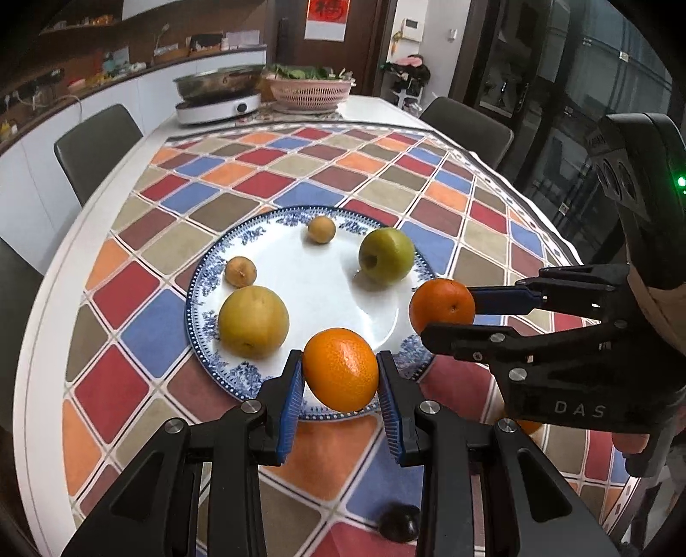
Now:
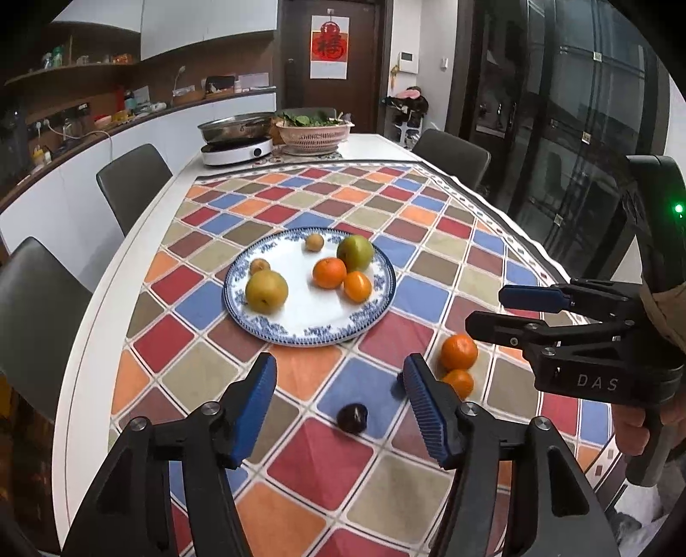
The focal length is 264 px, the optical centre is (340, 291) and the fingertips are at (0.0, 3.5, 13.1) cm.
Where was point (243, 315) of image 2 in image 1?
[218, 361]
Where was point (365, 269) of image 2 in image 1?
[403, 281]
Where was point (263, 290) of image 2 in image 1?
[248, 328]
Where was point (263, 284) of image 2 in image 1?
[248, 316]
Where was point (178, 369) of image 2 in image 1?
[131, 439]
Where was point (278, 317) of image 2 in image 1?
[274, 360]
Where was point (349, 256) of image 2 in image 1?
[383, 263]
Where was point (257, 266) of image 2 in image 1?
[237, 271]
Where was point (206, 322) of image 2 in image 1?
[164, 364]
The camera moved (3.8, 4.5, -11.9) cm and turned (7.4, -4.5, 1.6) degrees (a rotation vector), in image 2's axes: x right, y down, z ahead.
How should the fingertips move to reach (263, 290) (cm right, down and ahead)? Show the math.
Match in image 1: (248, 328)
Lens distortion: small
With the camera's turn undone = (248, 328) rotated by (-7.4, 4.5, -1.6) degrees = (270, 365)
Disparity in y = 365 - 290 = 75 px
Pixels from centre = 365 - 291 = 74 px
Depth = (focal length * move down - pixels from centre * move ahead) / disparity = (264 * 4.5 - 74 * (-11.9)) / 75 = (1188 - (-880.6)) / 75 = 2068.6 / 75 = 27.6 cm
Right of the camera: about -8.2 cm
Down from the camera: about -0.1 cm
From the fingertips = (right, down, depth) - fingertips = (-8.2, -0.1, 27.6) - (0.0, 3.5, 13.1) = (-8.2, -3.6, 14.5) cm
Between the fingers? no
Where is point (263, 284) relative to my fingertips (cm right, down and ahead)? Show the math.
Match in image 1: (248, 316)
Lens distortion: small
With the camera's turn undone = (248, 316) rotated by (-7.4, 4.5, -1.6) degrees = (270, 352)
Disparity in y = 352 - 284 = 68 px
Pixels from centre = 352 - 291 = 61 px
Depth = (focal length * move down - pixels from centre * move ahead) / disparity = (264 * 4.5 - 61 * (-11.9)) / 68 = (1188 - (-725.9)) / 68 = 1913.9 / 68 = 28.1 cm
Right of the camera: about -8.4 cm
Down from the camera: about -0.8 cm
From the fingertips = (right, down, depth) - fingertips = (-8.4, -0.8, 28.1) - (0.0, 3.5, 13.1) = (-8.4, -4.3, 15.0) cm
Between the fingers? no
